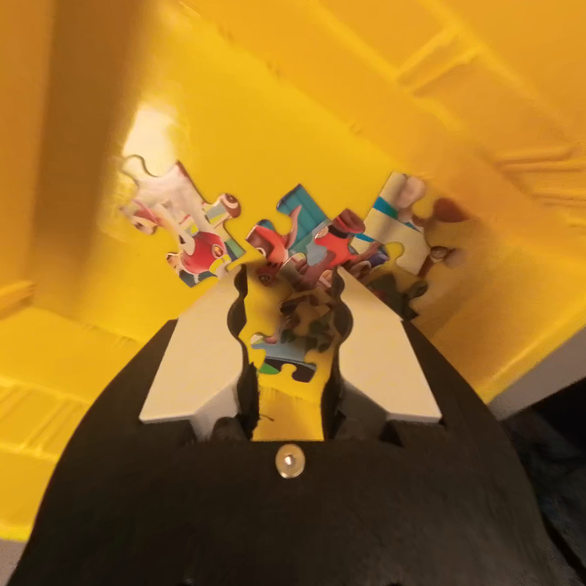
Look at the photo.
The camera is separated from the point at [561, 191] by 0.085 metres.
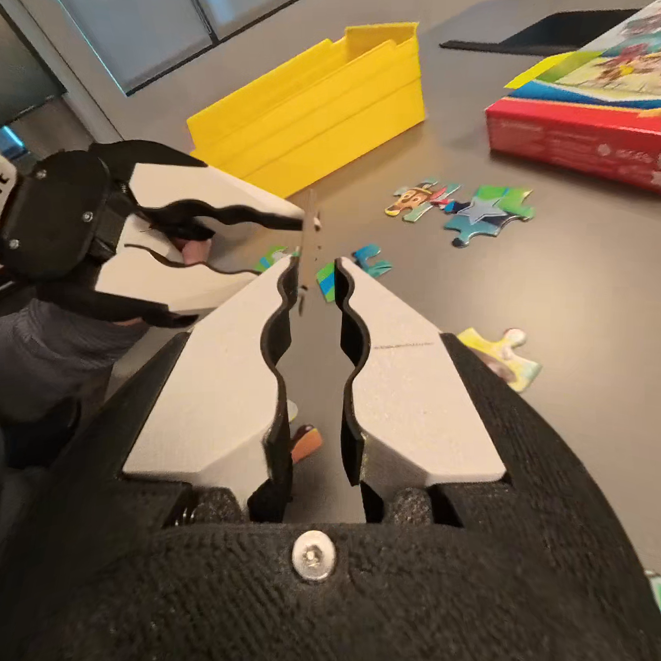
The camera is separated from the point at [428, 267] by 0.280 metres.
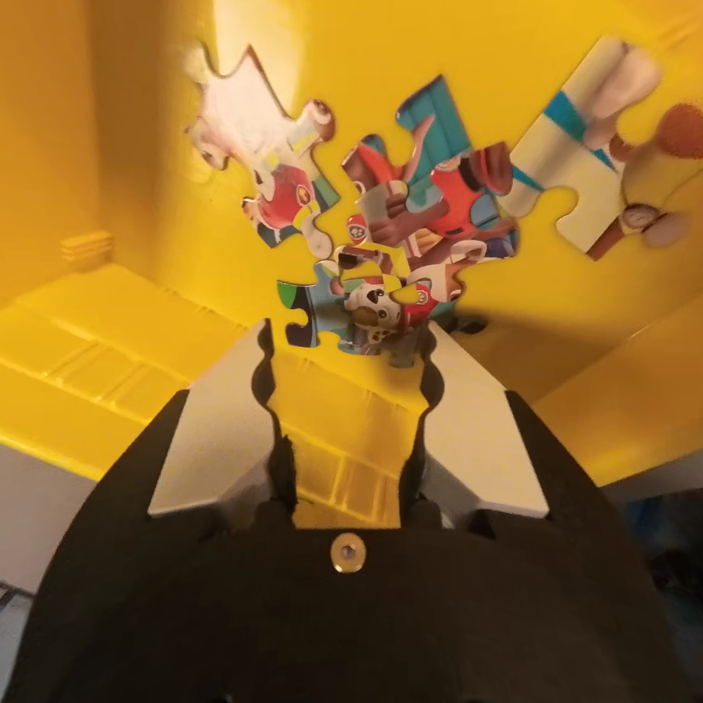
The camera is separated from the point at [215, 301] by 0.178 metres.
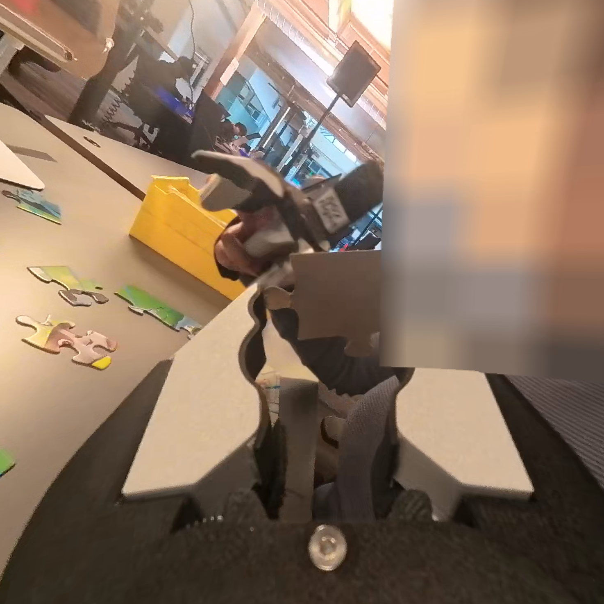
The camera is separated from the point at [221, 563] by 0.047 metres.
